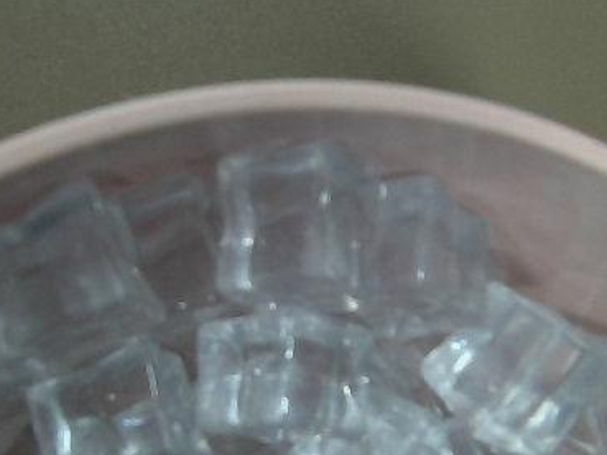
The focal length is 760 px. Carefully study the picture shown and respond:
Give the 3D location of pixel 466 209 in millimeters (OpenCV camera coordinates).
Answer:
(27, -3, 129)

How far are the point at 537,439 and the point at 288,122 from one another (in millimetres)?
81

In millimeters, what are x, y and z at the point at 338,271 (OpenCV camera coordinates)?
(6, 7, 128)

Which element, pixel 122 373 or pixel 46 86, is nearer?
pixel 122 373

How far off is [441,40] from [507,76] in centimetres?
2.0

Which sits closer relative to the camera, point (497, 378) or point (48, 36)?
point (497, 378)

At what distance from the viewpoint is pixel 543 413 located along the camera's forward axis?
0.143 metres

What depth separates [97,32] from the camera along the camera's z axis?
18.0 centimetres

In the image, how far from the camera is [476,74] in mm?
202

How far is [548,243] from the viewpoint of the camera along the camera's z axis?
13.0 cm

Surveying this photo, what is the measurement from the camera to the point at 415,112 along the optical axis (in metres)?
0.105

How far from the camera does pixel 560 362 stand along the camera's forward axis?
0.464 ft

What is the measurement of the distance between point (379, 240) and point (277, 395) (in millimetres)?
33

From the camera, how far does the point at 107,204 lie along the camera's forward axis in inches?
4.29

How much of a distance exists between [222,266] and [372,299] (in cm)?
2.7

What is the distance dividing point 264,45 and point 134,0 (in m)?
0.033

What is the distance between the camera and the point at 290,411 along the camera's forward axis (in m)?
0.136

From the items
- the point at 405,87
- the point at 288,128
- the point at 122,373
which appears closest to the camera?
the point at 288,128

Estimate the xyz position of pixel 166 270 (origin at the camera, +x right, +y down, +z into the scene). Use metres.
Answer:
(-0.022, 0.007, 0.121)

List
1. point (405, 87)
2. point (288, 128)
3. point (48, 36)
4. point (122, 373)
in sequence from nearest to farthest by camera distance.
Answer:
point (288, 128) → point (122, 373) → point (48, 36) → point (405, 87)

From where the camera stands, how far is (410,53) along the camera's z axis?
198 mm

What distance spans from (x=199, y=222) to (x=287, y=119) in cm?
2.5

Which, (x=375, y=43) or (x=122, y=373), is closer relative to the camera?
(x=122, y=373)
